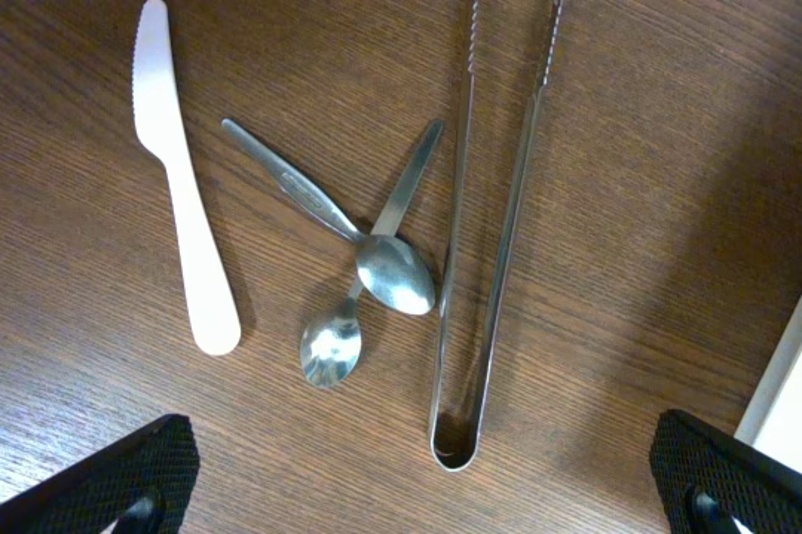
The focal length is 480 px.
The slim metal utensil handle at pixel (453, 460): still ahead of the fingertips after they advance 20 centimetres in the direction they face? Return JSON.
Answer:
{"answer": false}
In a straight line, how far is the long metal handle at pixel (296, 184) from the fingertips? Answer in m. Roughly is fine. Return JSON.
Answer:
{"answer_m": 0.17}
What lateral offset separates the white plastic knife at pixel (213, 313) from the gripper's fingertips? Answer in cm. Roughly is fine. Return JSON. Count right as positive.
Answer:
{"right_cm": -10}
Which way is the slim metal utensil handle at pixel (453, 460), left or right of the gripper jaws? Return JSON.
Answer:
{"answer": "right"}
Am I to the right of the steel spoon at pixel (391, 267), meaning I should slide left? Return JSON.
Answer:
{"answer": true}
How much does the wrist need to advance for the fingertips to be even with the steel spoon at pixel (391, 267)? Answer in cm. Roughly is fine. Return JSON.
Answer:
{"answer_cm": 13}
